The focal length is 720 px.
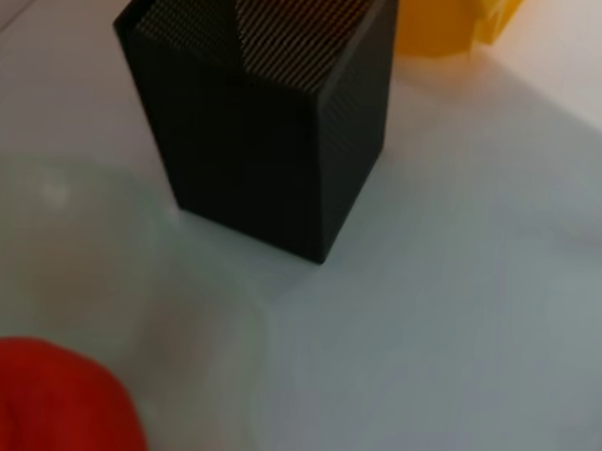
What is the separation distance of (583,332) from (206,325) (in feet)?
0.484

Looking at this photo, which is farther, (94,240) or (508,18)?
(508,18)

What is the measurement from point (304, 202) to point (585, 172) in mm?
139

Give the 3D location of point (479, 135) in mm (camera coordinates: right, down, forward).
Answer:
(83, -42, 337)

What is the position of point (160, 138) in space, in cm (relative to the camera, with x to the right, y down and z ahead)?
(-5.3, -3.3, 27.4)

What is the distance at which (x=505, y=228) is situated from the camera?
0.311 metres

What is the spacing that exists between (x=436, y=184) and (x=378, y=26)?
101 millimetres

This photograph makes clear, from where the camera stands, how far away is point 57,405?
230 mm

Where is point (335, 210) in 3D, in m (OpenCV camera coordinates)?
(0.014, -0.006, 0.291)

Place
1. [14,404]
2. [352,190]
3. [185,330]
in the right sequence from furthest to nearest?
[352,190] → [185,330] → [14,404]

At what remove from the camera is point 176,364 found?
0.270 meters

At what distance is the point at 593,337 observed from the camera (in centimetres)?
28.4

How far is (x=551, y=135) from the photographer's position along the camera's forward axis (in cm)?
33.6

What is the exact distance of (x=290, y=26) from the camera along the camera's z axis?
0.272 m

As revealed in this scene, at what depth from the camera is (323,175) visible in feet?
0.831

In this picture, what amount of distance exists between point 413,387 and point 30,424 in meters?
0.136

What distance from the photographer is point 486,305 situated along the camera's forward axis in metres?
0.293

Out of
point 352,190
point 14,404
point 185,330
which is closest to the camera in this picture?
point 14,404

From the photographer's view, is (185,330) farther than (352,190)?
No

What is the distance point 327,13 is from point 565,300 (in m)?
0.148

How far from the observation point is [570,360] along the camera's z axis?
11.02 inches
